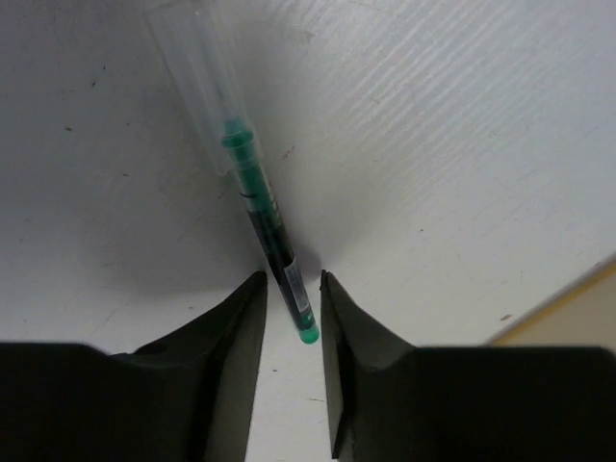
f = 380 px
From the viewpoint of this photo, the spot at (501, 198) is 14.8 cm away.
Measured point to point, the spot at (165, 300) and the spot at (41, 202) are 5.6 cm apart.
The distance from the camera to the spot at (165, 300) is 14.4 cm.
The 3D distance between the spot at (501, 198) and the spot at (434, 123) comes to 5.3 cm.
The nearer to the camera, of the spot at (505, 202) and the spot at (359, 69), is the spot at (359, 69).
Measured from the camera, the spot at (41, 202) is 10.4 cm away.
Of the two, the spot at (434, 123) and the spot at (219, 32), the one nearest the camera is the spot at (219, 32).
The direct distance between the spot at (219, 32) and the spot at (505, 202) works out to 12.3 cm.
